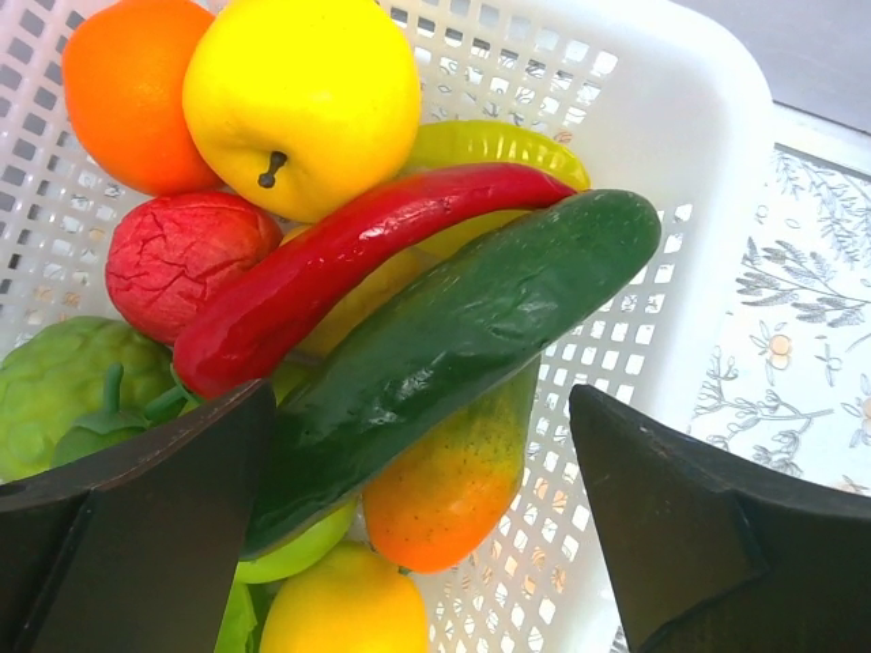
Q1. Can you estimate how wide the long green cucumber actually is?
[A] 38 mm
[B] 18 mm
A1. [A]

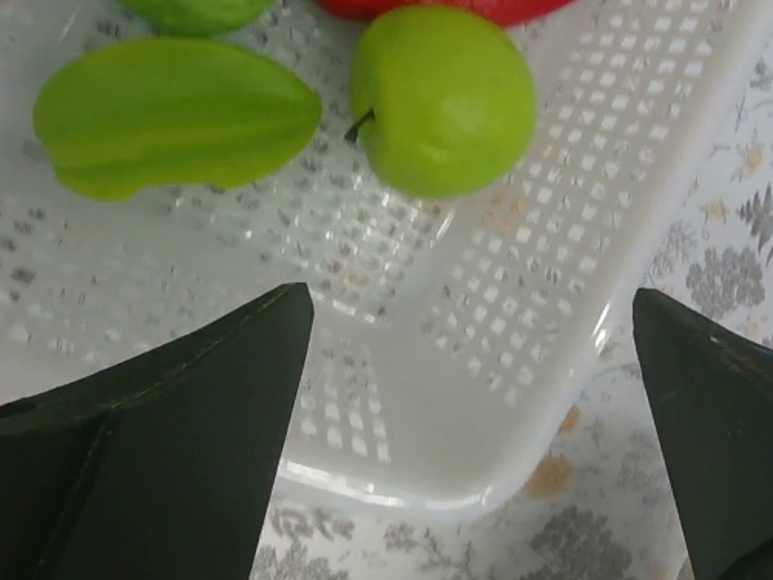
Q2. Can you estimate how wide the green apple @ (442, 80) actually is?
[A] 109 mm
[B] 71 mm
A2. [B]

